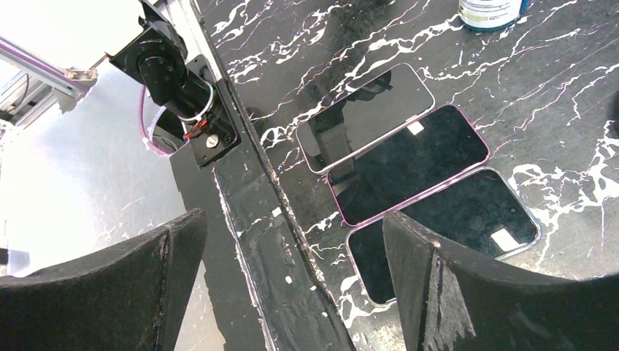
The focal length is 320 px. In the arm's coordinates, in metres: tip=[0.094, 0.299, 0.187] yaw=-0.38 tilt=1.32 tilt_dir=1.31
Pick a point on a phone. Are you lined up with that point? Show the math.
Phone: at (394, 99)
Where the gripper would land if it went straight down: (376, 264)
Gap right in the image ~ 0.038 m
Gap up in the image ~ 0.168 m
Image right, in the arm's axes = (cos(yaw), sin(yaw)) = (cos(-0.38), sin(-0.38)) = (0.929, -0.371)
Image up, in the arm's axes = (-sin(yaw), cos(yaw)) = (0.371, 0.929)
Move = gap right * image right + gap up * image up = 0.038 * (0.929, -0.371) + 0.168 * (0.371, 0.929) = (0.098, 0.142) m
Goal = tip + move = (0.094, 0.299) + (0.098, 0.142) = (0.192, 0.441) m
Distance to move = sqrt(0.098**2 + 0.142**2) = 0.173 m
Lined up (within 0.02 m)? 0.173 >= 0.02, so no
